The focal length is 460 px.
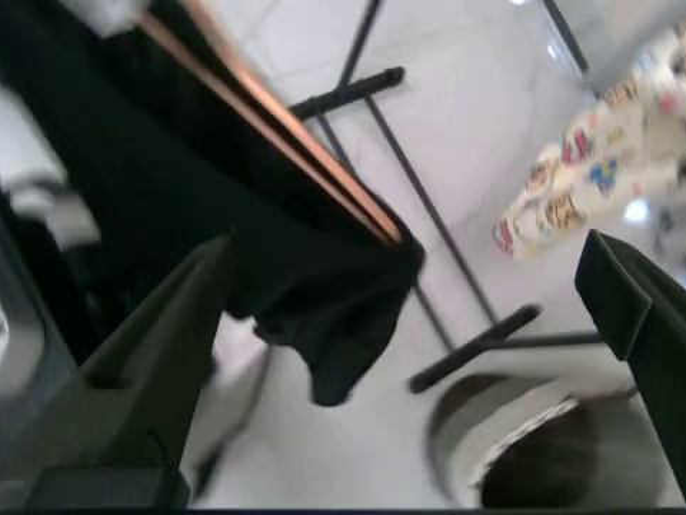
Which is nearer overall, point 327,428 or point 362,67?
point 327,428

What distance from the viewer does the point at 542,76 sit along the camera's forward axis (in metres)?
1.312

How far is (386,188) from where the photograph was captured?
1148 millimetres

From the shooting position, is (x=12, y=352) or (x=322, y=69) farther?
(x=322, y=69)

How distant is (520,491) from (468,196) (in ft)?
2.328

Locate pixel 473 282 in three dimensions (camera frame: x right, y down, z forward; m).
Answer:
(0.328, 0.062, 1.145)

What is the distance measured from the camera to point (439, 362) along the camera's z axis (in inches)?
42.71

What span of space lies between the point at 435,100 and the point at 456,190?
0.253m

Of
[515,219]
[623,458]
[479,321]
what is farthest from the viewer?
[479,321]

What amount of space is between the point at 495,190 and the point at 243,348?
0.781 m

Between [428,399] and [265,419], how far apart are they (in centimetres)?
37.1

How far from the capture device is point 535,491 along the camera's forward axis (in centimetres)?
99.2

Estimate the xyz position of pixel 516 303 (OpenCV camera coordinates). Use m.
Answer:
(0.445, 0.118, 1.161)

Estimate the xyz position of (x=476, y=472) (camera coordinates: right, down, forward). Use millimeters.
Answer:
(189, 304, 640)

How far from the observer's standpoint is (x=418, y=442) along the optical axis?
1.049 meters

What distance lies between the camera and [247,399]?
2.580 feet

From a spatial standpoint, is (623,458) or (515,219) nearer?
(515,219)

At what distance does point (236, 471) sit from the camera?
0.970 metres

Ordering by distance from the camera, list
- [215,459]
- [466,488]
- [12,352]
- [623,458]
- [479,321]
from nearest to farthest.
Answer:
[12,352] → [466,488] → [215,459] → [623,458] → [479,321]

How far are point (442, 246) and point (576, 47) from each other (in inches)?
30.33

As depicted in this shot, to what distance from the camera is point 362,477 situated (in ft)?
3.321

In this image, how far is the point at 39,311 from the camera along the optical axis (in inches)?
13.63

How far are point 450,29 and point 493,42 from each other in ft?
0.439
